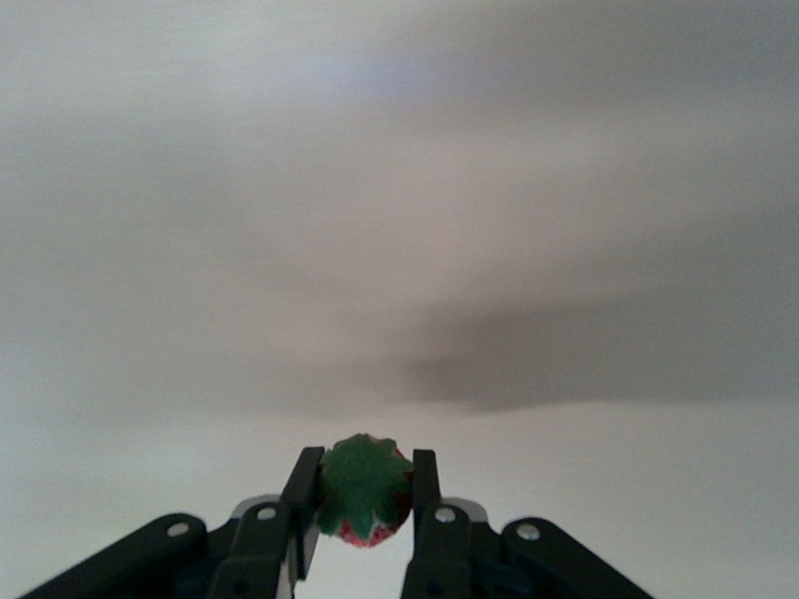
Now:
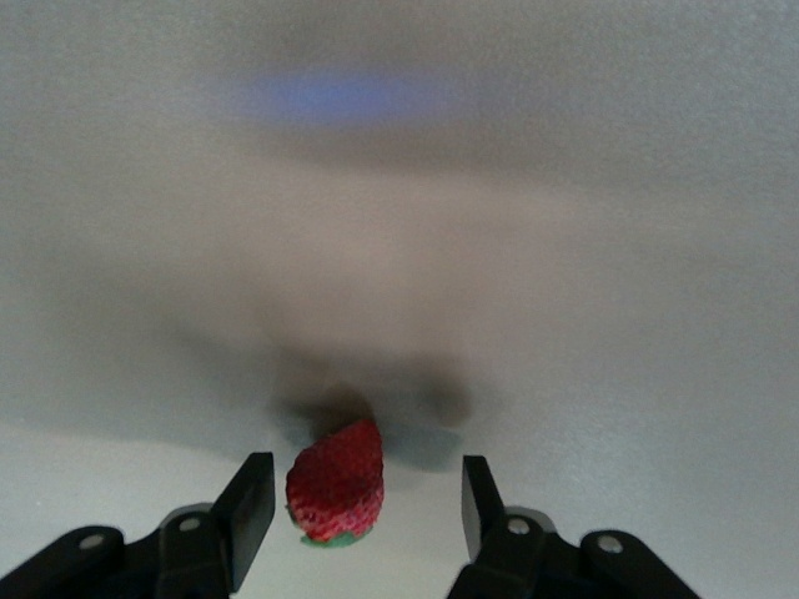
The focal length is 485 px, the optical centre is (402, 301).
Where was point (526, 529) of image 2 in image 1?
on the gripper
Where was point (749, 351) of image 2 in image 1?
out of view
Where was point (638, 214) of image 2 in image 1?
out of view
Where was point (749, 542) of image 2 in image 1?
out of view
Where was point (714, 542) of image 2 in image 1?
out of view
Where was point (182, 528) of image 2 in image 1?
on the gripper
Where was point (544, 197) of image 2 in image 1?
out of view
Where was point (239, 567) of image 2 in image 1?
on the gripper
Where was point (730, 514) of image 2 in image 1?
out of view
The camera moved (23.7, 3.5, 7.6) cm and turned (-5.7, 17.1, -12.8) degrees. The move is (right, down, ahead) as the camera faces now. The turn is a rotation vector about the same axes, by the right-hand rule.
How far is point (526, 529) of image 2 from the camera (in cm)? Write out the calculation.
Match in image 1: it moves with the camera, so can't triangulate
Depth ≈ 11.0 cm
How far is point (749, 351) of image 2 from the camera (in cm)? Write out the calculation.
Match in image 1: out of view, so can't triangulate
Depth ≈ 13.4 cm
